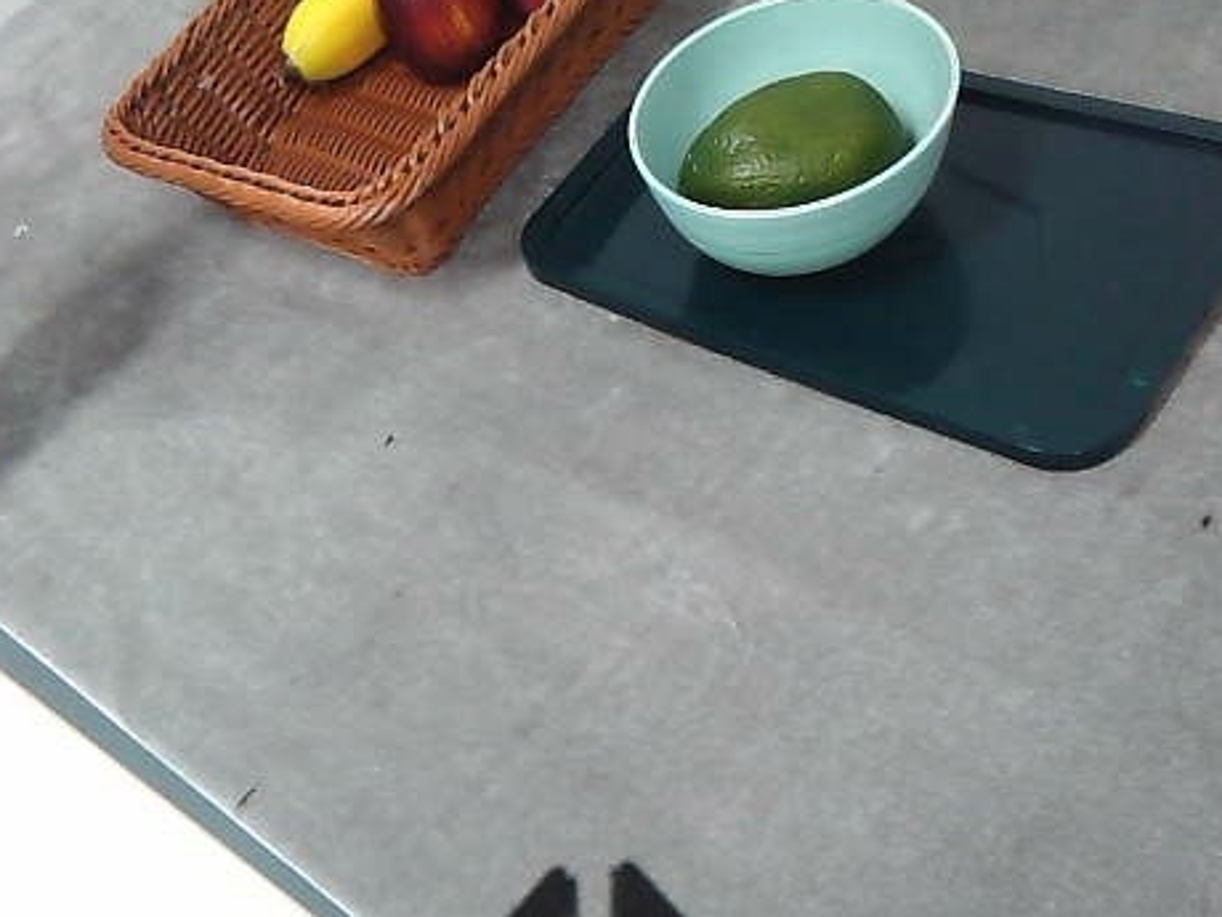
**Question:** Compared with the right side of the image, does the left side show less or more of the dark-green avocado at (806, 136)?
**Answer:** less

**Question:** Pushing the dark tray at (1024, 322) rightward: does that bring it nearer the image centre?
**Answer:** no

